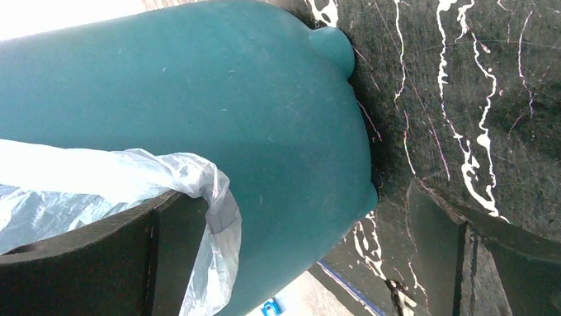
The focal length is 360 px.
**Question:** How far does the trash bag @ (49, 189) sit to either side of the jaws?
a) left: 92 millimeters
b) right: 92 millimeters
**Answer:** a) left: 92 millimeters

